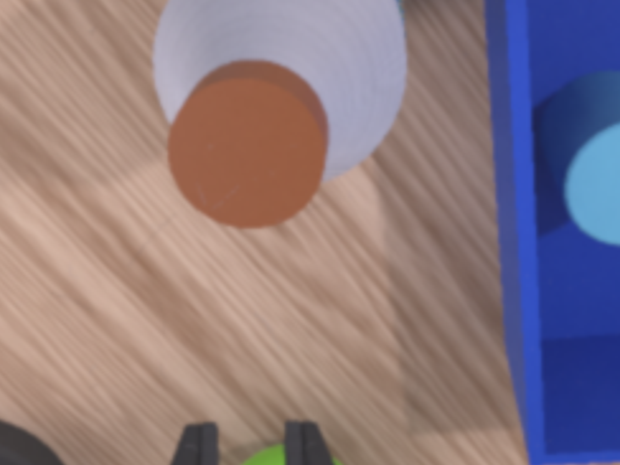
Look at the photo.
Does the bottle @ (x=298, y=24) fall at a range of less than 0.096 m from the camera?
No.
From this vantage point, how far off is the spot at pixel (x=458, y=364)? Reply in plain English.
As far as I can tell, the spot at pixel (x=458, y=364) is 0.407 m from the camera.
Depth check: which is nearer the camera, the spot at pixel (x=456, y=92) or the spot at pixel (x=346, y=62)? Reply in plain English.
The nearer to the camera, of the spot at pixel (x=456, y=92) and the spot at pixel (x=346, y=62), is the spot at pixel (x=346, y=62).
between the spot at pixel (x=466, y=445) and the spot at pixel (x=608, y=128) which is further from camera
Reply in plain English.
As for the spot at pixel (x=466, y=445) and the spot at pixel (x=608, y=128), the farther away is the spot at pixel (x=466, y=445).
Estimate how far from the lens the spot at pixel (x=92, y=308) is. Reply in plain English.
Seen from the camera, the spot at pixel (x=92, y=308) lies at a depth of 0.409 m.
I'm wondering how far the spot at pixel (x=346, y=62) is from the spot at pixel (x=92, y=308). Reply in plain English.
The vector from the spot at pixel (x=92, y=308) to the spot at pixel (x=346, y=62) has a length of 0.250 m.
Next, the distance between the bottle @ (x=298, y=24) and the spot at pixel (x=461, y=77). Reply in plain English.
From the bottle @ (x=298, y=24) to the spot at pixel (x=461, y=77) it is 0.172 m.
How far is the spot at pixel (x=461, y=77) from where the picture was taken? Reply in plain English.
The spot at pixel (x=461, y=77) sits 0.351 m from the camera.
